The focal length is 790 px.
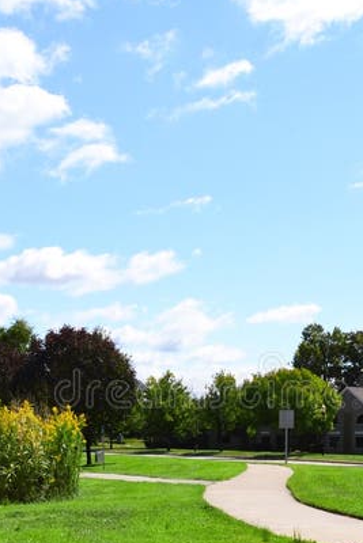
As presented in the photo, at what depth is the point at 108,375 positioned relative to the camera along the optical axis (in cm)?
3491

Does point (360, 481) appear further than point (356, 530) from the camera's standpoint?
Yes

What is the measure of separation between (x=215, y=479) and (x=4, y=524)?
13.1 m

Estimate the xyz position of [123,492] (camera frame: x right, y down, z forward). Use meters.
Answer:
(-1.24, 4.66, 16.28)

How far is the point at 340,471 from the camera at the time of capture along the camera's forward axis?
25235 millimetres

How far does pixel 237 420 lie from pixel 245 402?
252 centimetres

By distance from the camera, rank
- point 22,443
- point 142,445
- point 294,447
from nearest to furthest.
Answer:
point 22,443 < point 294,447 < point 142,445

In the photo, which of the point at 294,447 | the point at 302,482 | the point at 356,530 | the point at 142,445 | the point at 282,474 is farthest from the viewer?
the point at 142,445

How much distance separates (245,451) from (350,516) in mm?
47723

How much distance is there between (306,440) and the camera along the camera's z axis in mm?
58995

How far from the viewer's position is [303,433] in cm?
5529

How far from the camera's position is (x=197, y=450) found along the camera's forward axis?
58.7m

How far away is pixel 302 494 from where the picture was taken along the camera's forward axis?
1592cm

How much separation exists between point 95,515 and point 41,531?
2003 millimetres

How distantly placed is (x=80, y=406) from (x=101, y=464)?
12.6 feet

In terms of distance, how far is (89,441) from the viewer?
112 feet

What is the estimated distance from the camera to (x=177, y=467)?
2877 centimetres

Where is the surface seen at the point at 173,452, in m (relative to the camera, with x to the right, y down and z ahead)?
(-0.56, 12.23, 52.20)

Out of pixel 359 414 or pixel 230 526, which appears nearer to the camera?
pixel 230 526

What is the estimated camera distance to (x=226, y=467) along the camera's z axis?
1121 inches

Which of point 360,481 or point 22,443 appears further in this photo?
point 360,481

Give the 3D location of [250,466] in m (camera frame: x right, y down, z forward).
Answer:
(2.73, 7.72, 30.51)

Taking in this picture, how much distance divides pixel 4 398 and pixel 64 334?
391 cm
